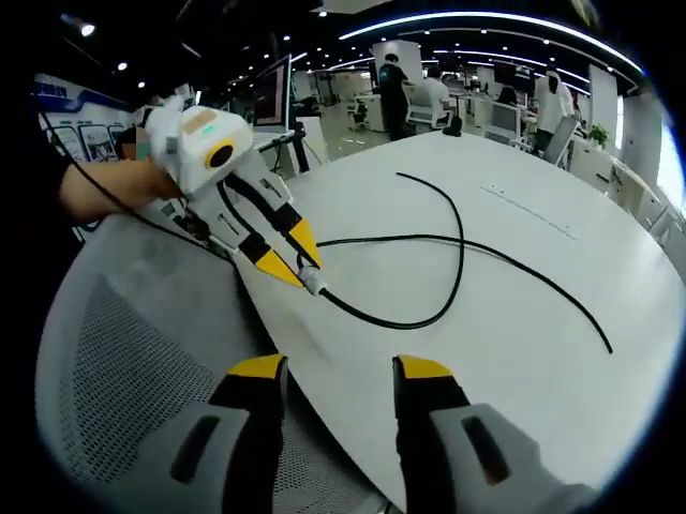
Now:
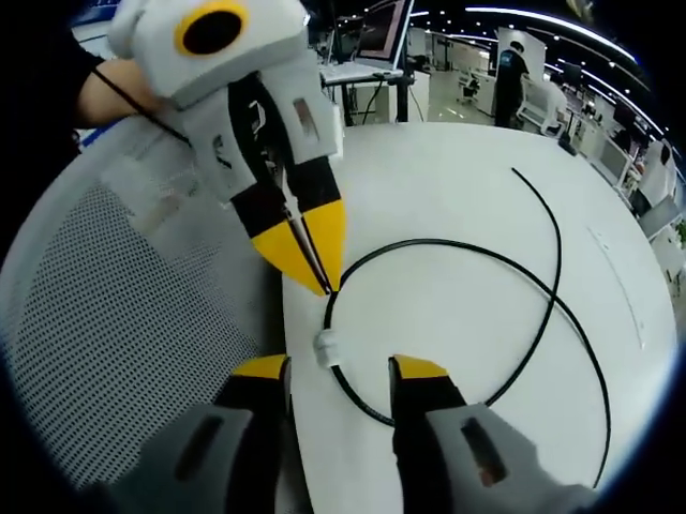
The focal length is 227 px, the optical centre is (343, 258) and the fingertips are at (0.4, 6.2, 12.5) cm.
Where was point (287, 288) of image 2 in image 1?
[265, 307]
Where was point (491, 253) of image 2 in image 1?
[402, 236]
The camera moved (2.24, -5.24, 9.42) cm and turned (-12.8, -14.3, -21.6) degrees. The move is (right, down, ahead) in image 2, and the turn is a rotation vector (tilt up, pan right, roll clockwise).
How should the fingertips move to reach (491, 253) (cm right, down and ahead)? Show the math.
Match in image 1: (402, 236)
Lens distortion: noticeable, but triangulation still works here
With the camera's turn undone = (402, 236) rotated by (12.8, 14.3, 21.6) degrees = (486, 218)
Shift in y = 218 - 253 = -35 px
Pixels from centre = 218 - 258 = -40 px
Depth = (focal length * move down - pixels from centre * move ahead) / shift = (227 * (-5.24) - (-40) * 9.42) / (-35) = (-1189.48 - (-376.8)) / (-35) = -812.68 / (-35) = 23.2 cm
Right of the camera ~ 17.9 cm
Down from the camera ~ -0.7 cm
From the fingertips = (right, down, depth) - fingertips = (17.9, -0.7, 23.2) - (0.4, 6.2, 12.5) = (17.5, -6.9, 10.7) cm
Would closing now pinch that exact spot? no
